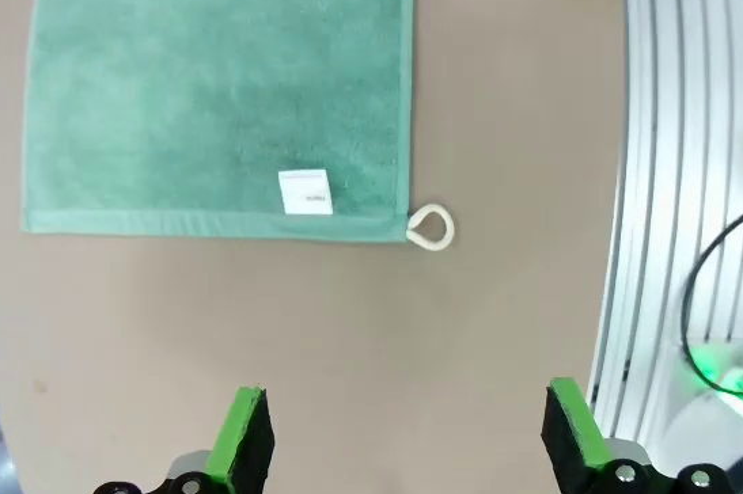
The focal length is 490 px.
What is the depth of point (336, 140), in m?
0.313
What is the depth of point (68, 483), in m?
0.410
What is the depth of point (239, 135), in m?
0.318
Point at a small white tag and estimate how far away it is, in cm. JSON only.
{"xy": [304, 189], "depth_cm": 32.1}
